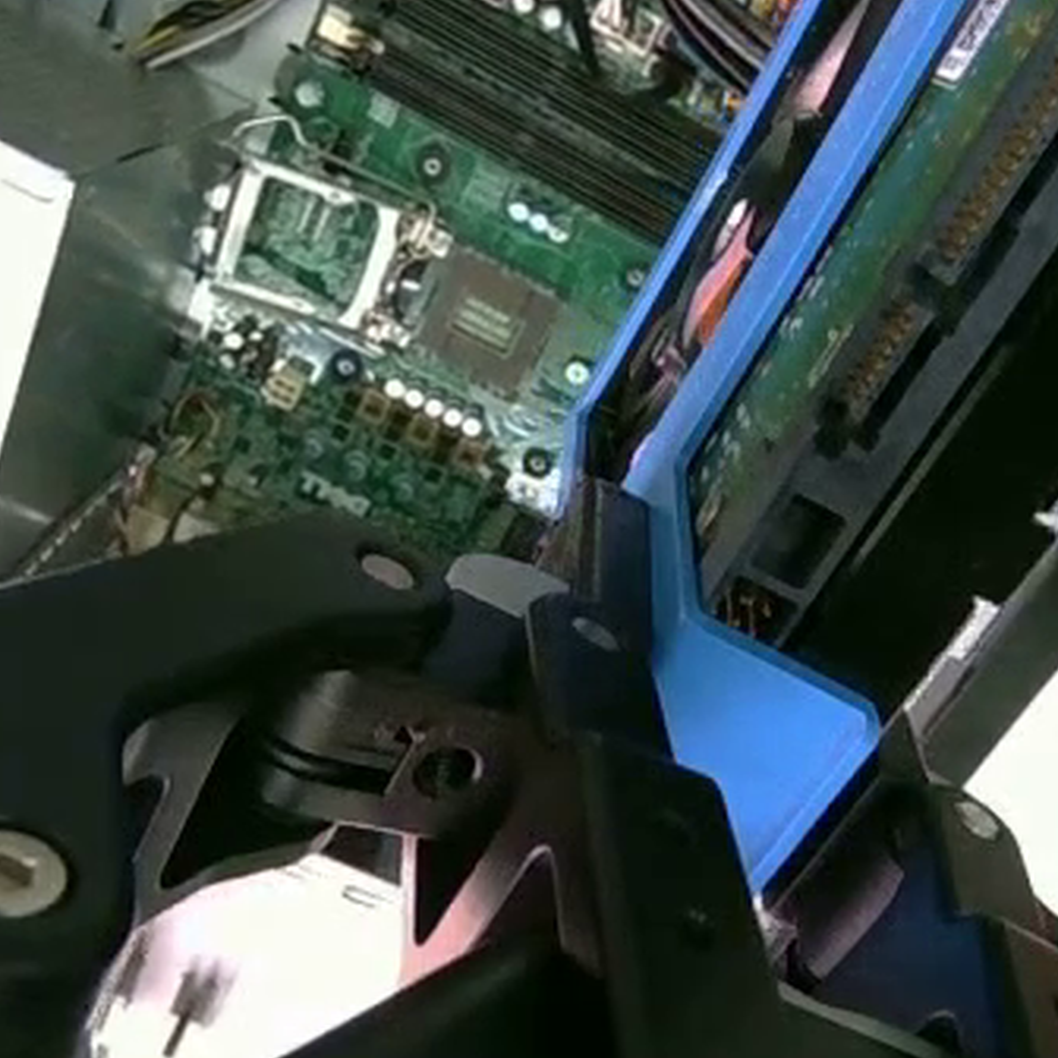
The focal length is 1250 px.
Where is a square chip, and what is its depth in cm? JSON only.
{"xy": [489, 322], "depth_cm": 42.6}
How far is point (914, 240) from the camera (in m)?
0.119
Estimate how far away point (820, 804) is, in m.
0.132
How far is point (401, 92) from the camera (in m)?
0.385
